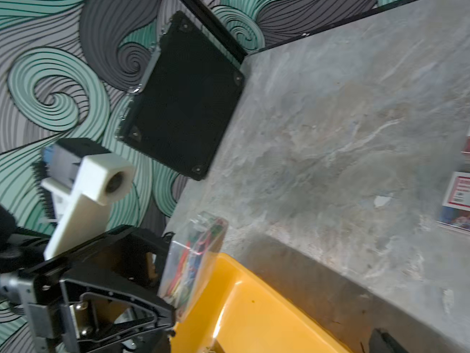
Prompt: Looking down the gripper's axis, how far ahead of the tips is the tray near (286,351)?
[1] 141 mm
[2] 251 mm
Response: [1]

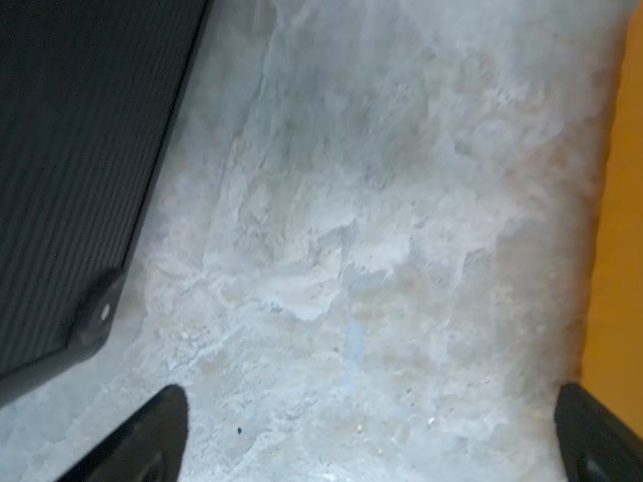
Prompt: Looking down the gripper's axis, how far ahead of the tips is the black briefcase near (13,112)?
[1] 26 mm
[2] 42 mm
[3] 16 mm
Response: [1]

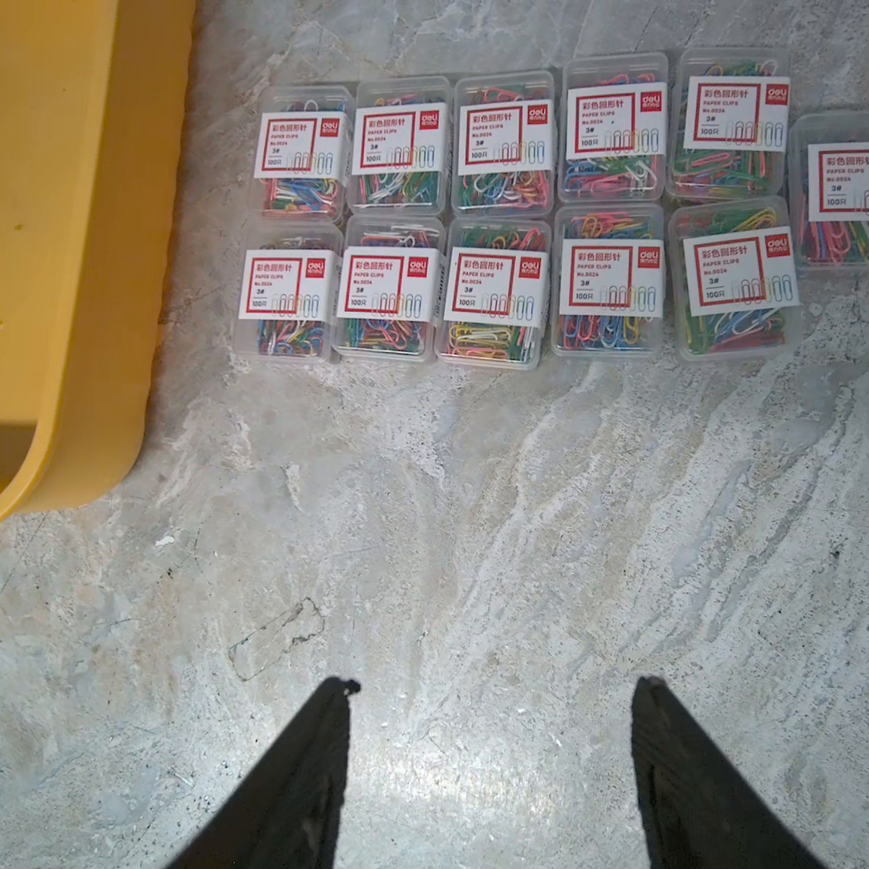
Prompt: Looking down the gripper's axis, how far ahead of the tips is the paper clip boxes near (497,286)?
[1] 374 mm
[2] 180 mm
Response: [2]

